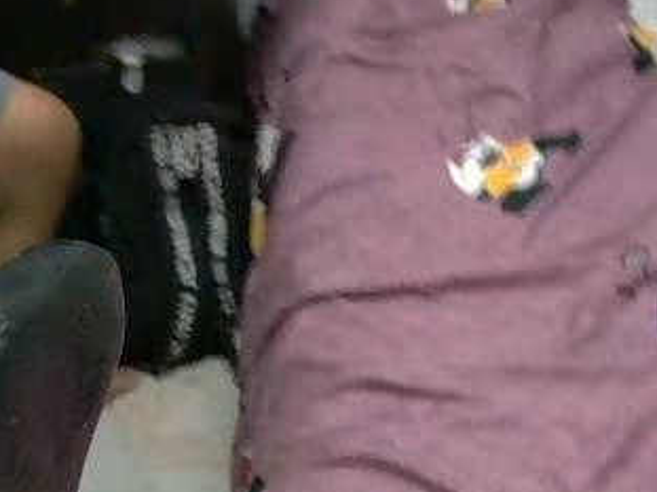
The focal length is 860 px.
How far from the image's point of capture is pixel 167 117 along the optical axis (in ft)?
3.781

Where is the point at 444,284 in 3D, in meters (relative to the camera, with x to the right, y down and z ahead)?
(0.090, 0.029, 0.665)

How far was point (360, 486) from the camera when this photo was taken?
0.524 metres

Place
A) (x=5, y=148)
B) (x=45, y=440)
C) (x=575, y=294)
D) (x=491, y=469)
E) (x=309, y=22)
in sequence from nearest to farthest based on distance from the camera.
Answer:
(x=45, y=440) → (x=491, y=469) → (x=575, y=294) → (x=5, y=148) → (x=309, y=22)

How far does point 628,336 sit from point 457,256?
15.5 cm

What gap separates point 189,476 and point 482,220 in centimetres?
52.5

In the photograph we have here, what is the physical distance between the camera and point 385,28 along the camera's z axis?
1.065 meters

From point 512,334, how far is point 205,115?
65.8 centimetres

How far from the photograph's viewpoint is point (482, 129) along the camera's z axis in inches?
33.75

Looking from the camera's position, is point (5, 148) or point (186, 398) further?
point (186, 398)

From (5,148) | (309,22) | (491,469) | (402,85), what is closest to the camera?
(491,469)

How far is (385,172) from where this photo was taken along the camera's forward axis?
820 millimetres

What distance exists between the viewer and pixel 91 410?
0.321 ft

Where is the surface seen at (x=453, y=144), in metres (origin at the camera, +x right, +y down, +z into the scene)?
(0.123, -0.100, 0.845)

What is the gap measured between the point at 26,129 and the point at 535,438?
1.858 feet

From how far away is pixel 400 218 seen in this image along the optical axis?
29.79 inches

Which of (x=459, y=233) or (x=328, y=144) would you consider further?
(x=328, y=144)

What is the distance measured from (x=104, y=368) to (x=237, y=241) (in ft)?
3.627

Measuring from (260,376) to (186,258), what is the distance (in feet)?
1.707

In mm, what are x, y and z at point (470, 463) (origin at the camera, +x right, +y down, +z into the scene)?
(86, 132, 521)

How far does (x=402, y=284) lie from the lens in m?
0.674

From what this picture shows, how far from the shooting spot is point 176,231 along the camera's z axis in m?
1.166

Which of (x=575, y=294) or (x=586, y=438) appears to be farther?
(x=575, y=294)
